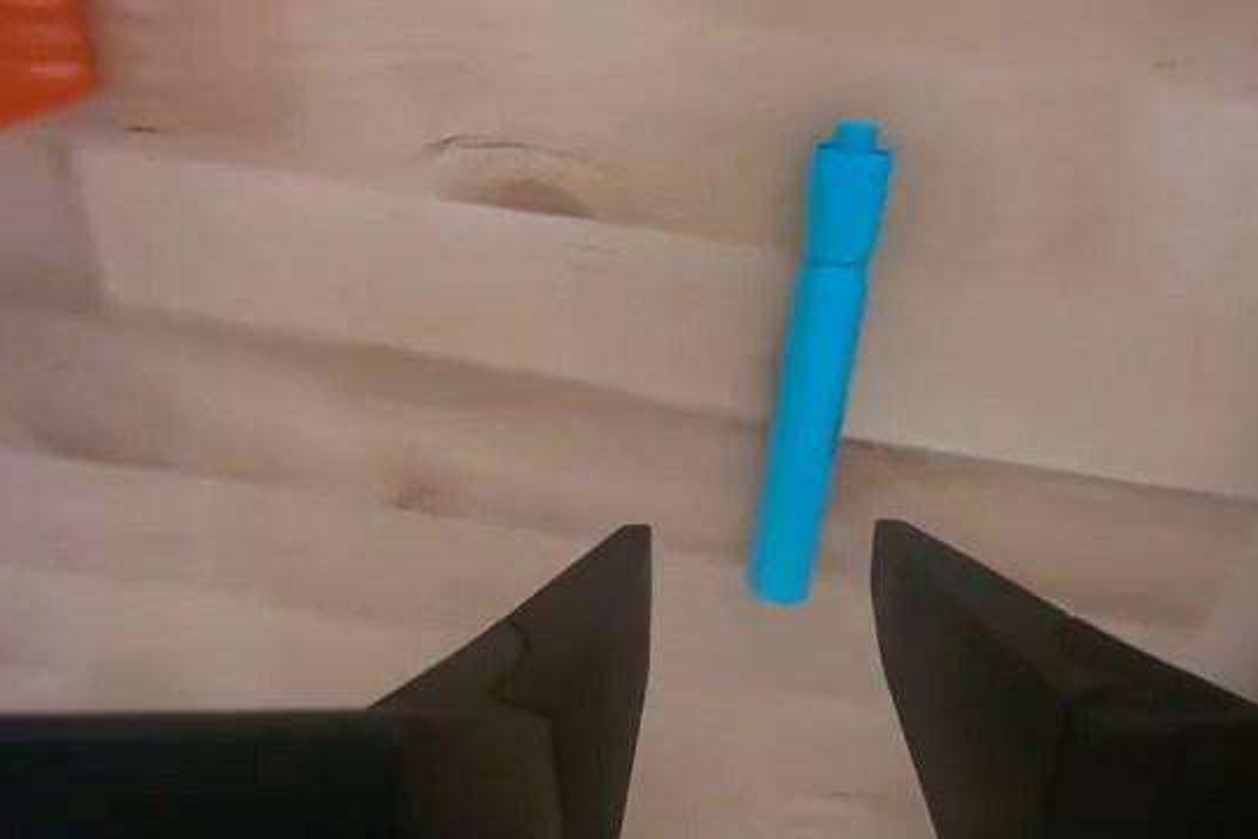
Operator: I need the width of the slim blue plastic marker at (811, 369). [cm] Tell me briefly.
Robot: In reality, the slim blue plastic marker at (811, 369) is 1.6 cm wide.
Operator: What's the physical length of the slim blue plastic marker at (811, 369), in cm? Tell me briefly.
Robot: The estimated length of the slim blue plastic marker at (811, 369) is 12.1 cm.
